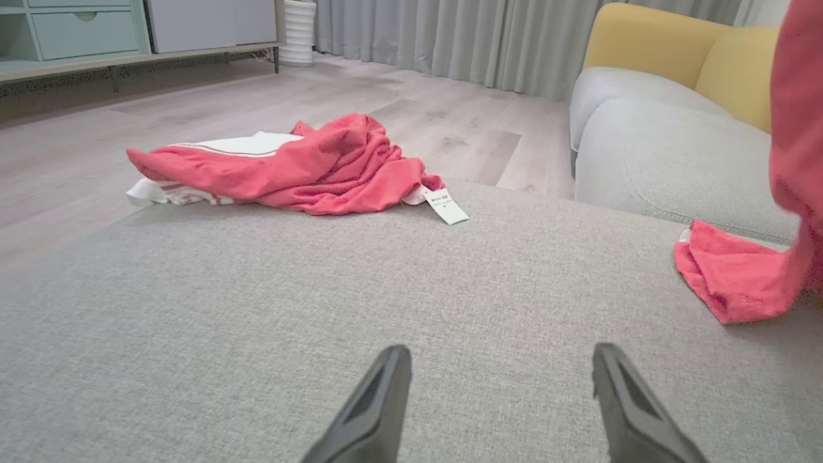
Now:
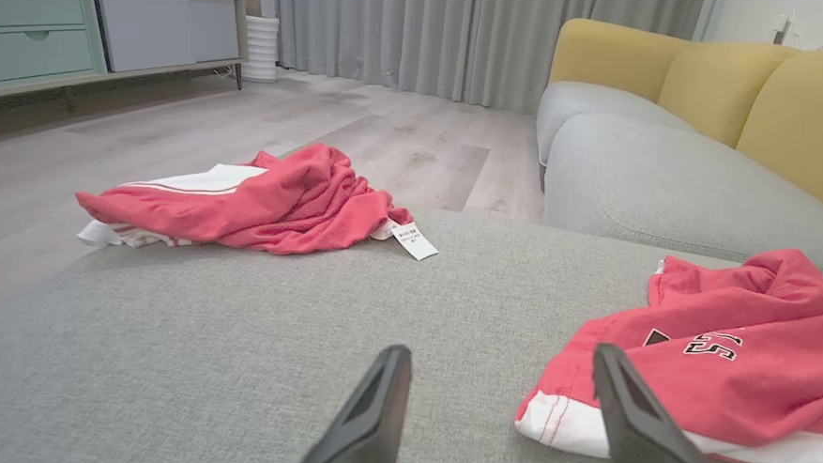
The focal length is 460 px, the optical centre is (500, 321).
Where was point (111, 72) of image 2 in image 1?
[155, 53]
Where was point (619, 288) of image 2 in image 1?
[649, 258]
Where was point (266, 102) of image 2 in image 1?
[303, 85]
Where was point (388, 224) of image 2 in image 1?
[421, 190]
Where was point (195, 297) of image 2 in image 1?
[236, 249]
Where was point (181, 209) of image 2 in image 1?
[225, 168]
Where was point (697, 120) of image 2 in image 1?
[736, 107]
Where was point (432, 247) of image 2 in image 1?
[463, 213]
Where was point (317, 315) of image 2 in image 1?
[351, 269]
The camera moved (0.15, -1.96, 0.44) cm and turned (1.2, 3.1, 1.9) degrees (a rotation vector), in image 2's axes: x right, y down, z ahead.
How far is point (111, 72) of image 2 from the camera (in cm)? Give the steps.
Same point in image 1: (155, 53)
Lens distortion: too large to triangulate
Depth ≈ 171.0 cm
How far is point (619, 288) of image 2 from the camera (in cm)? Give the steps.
Same point in image 1: (649, 258)
Lens distortion: small
With the camera's turn undone = (649, 258) rotated by (-1.2, -3.1, -1.9) degrees = (620, 264)
Parallax in y = 264 - 288 = -24 px
Pixels from centre = 264 - 321 = -57 px
Depth = (focal length * move down - pixels from centre * move ahead) / parallax = (460 * (-1.96) - (-57) * 0.44) / (-24) = (-901.6 - (-25.08)) / (-24) = -876.52 / (-24) = 36.5 cm
